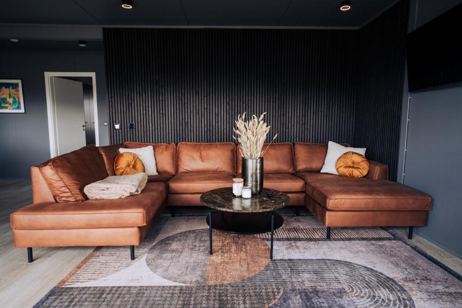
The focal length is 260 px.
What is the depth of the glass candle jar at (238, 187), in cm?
243.0
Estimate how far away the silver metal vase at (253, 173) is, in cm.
251.4
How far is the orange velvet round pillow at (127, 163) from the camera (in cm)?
324.4
